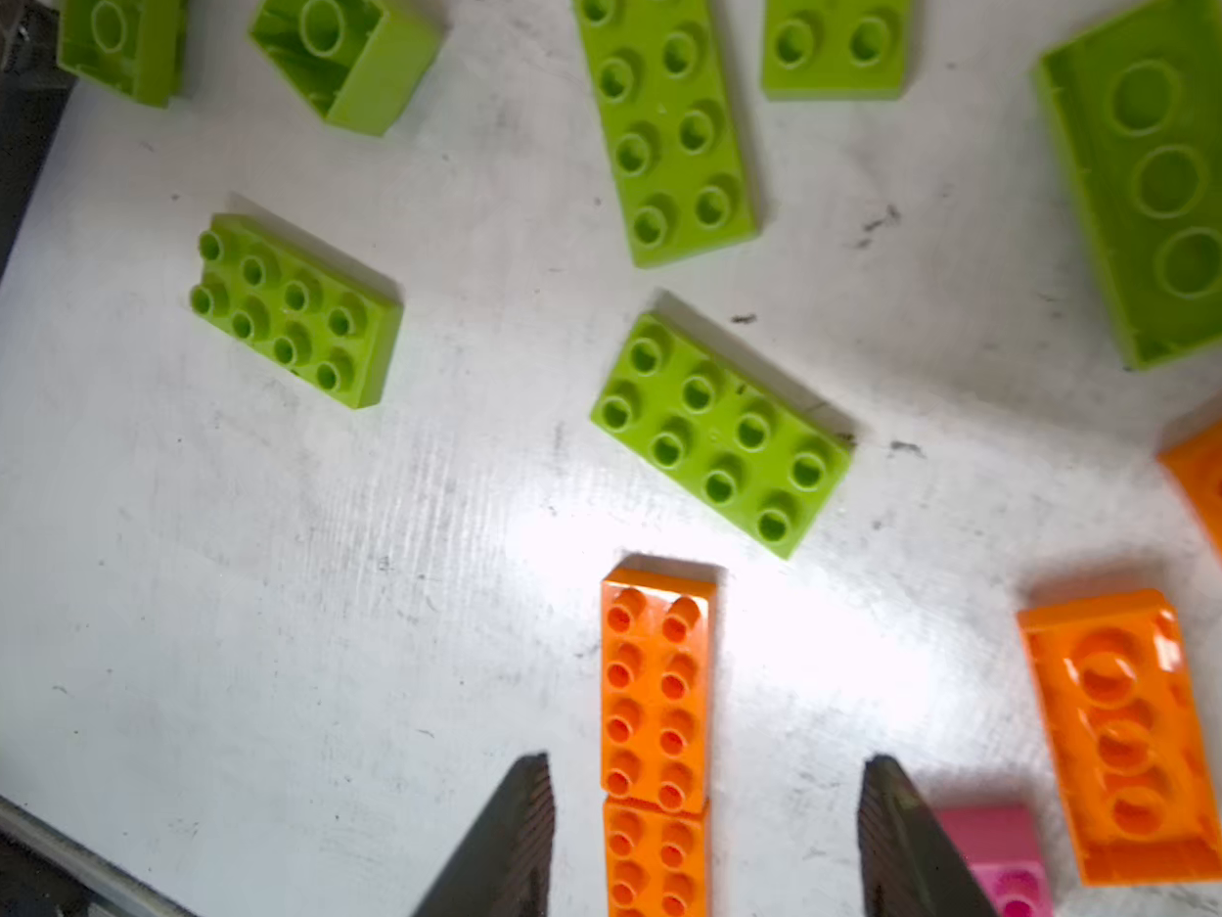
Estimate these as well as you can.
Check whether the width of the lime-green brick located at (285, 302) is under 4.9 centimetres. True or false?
true
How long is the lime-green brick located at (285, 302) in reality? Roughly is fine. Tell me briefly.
I'd put the lime-green brick located at (285, 302) at 6 centimetres.
